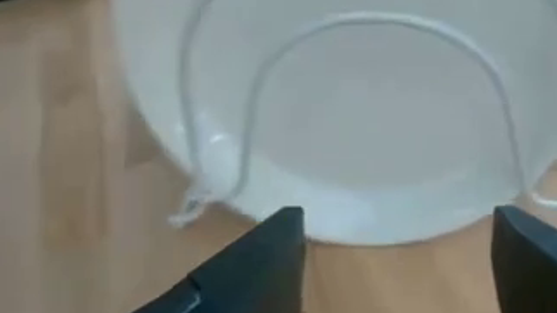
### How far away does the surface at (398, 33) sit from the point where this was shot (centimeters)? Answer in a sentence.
The camera is 26.1 centimetres from the surface at (398, 33).

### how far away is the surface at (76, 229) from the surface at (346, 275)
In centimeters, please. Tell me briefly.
Around 17.1 centimetres, point to point.

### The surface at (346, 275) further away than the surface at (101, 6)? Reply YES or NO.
NO

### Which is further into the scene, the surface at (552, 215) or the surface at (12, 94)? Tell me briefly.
The surface at (12, 94).

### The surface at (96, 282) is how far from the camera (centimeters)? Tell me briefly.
Looks like 33.8 centimetres.

